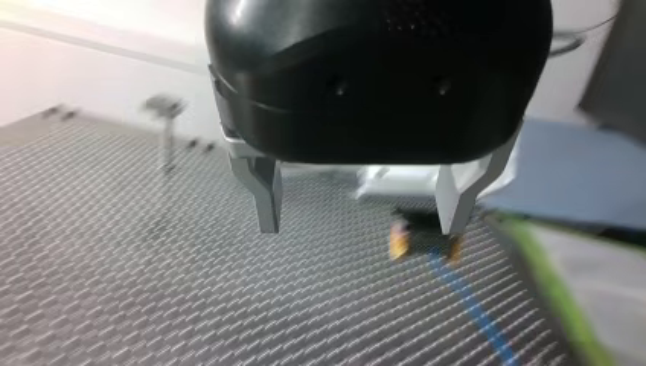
Am I right that the point at 570,296 is closer to the camera than the point at 171,342, or not? Answer: Nope.
distance from camera to the connector at 421,229? Answer: 42.7 centimetres.
Compare the point at 291,275 with the point at 349,343: which one is closer to the camera? Answer: The point at 349,343.
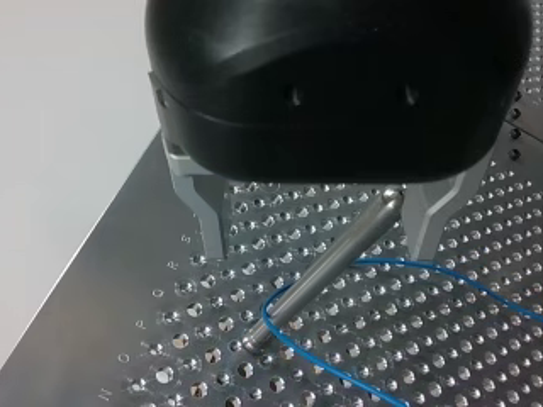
Am I right that the upright post at 316,272 is closer to the camera than the point at 243,323, or not? Answer: Yep.
distance from camera to the point at 374,190? Answer: 39.9 centimetres.
Compare the point at 53,290 with the point at 133,175: which one is closer to the camera? Answer: The point at 53,290.
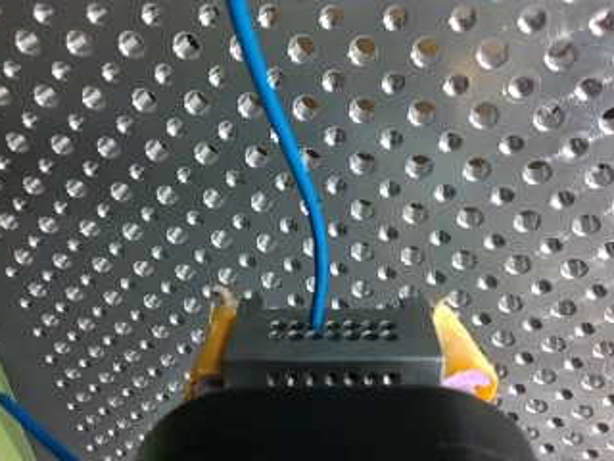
Am I right that the point at 582,145 is closer to the camera than the point at 250,208, or not? Answer: Yep.
distance from camera to the worktop at 538,193? Answer: 20.3 centimetres.
